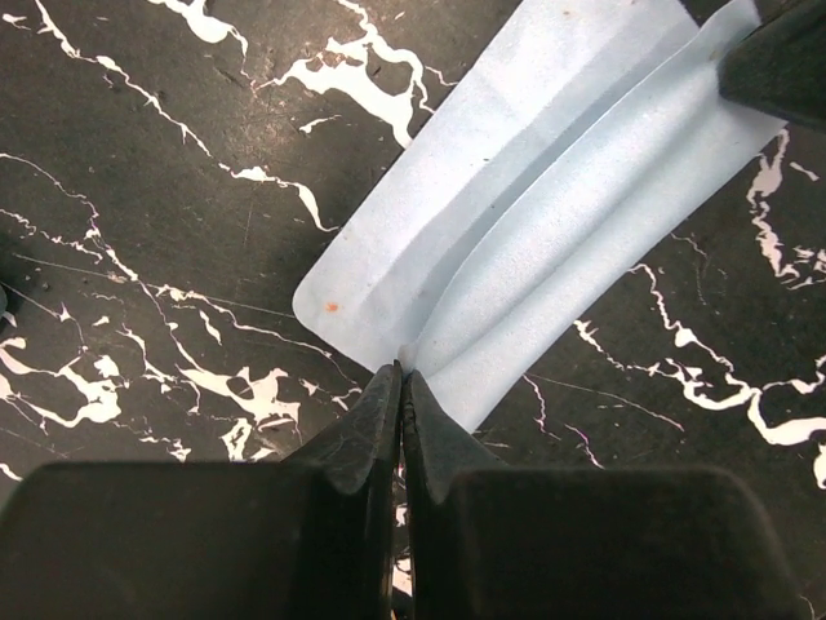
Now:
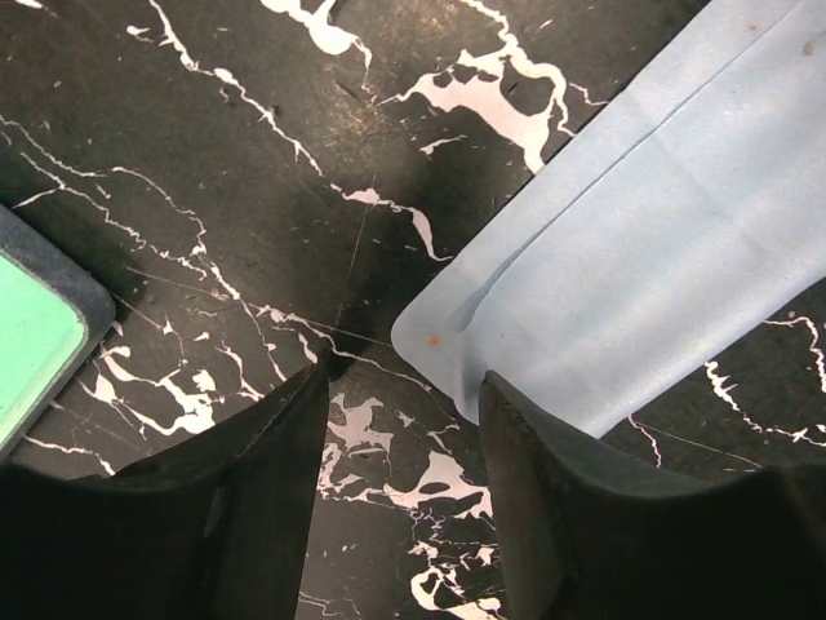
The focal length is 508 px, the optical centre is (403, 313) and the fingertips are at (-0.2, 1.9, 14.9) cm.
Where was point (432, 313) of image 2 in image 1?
[328, 281]
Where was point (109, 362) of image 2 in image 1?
[2, 355]
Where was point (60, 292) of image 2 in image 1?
out of view
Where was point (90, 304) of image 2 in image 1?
out of view
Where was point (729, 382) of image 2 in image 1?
[591, 327]
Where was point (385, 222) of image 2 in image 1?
[273, 198]
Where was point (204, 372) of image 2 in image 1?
[106, 357]
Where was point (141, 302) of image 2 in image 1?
[34, 290]
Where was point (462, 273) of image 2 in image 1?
[352, 240]
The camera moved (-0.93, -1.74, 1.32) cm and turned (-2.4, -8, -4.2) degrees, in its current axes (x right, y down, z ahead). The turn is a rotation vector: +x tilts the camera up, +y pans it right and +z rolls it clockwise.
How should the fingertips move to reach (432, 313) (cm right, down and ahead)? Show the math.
Same point in image 1: (328, 281)
Lens distortion: small
With the camera's turn undone = (328, 281) rotated by (2.4, 8, 4.2) degrees = (403, 257)
Disparity in y = 257 − 313 = -56 px
Pixels from centre = 257 − 313 = -56 px
Depth = (focal length × move down − pixels from centre × move ahead) / disparity = (508 × (-1.74) − (-56) × 1.32) / (-56) = (-883.92 − (-73.92)) / (-56) = -810 / (-56) = 14.5 cm
Right of the camera = (x − centre x) × depth / focal length = (432 − 403) × 14.5 / 508 = 0.8 cm
Down from the camera = (y − centre y) × depth / focal length = (313 − 313) × 14.5 / 508 = 0.0 cm
Offset = (right, down, depth) − fingertips = (0.8, 0.0, 14.5) − (-0.2, 1.9, 14.9) = (1.0, -1.9, -0.4) cm
If I closed now, would that point be between the fingertips? maybe
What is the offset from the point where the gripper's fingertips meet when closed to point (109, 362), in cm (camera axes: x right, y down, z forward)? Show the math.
Same point in image 1: (2, 355)
Lens distortion: small
With the camera's turn undone = (2, 355) rotated by (2.4, 8, 4.2) degrees = (106, 306)
Disparity in y = 306 − 362 = -56 px
Pixels from centre = 306 − 313 = -7 px
Depth = (focal length × move down − pixels from centre × move ahead) / disparity = (508 × (-1.74) − (-7) × 1.32) / (-56) = (-883.92 − (-9.24)) / (-56) = -874.68 / (-56) = 15.6 cm
Right of the camera ≈ -9.2 cm
Down from the camera ≈ 1.5 cm
Offset = (right, down, depth) − fingertips = (-9.2, 1.5, 15.6) − (-0.2, 1.9, 14.9) = (-9.0, -0.4, 0.7) cm
If I closed now, would that point be between the fingertips? no
